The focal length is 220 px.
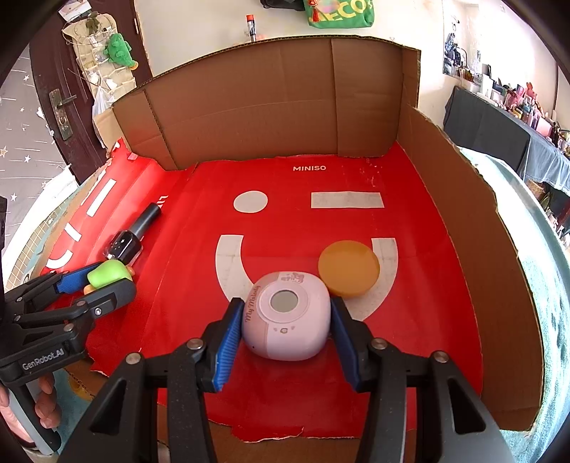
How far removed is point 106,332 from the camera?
0.413 feet

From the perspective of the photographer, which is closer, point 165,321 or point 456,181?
point 456,181

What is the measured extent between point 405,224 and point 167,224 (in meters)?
0.214

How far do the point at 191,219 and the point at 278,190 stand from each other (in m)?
0.087

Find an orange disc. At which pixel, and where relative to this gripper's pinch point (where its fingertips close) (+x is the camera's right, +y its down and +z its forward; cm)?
[348, 268], offset (3.5, -2.4, -0.6)

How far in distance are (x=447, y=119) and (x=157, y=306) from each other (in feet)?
5.184

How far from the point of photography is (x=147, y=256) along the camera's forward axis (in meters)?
0.169

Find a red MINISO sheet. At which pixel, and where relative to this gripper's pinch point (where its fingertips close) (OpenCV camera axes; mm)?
[306, 220], offset (16, -58, 47)

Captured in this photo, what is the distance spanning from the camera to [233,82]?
16.7 centimetres

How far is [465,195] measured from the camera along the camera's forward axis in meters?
0.092

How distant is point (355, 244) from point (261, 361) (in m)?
0.092

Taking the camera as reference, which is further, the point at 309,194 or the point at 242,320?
the point at 309,194

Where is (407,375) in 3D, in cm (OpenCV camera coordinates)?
(4.5, 4.7, 6.1)

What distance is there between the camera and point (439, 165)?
118 millimetres

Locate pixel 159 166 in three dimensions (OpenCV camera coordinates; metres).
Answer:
(-0.177, -0.112, 0.252)

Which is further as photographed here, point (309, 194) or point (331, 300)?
point (309, 194)

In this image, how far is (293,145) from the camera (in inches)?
8.82

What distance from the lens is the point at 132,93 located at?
0.542 feet

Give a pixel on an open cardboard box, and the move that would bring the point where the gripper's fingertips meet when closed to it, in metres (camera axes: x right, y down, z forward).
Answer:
(271, 106), offset (-0.016, -0.180, 0.060)

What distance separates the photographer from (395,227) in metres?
0.159
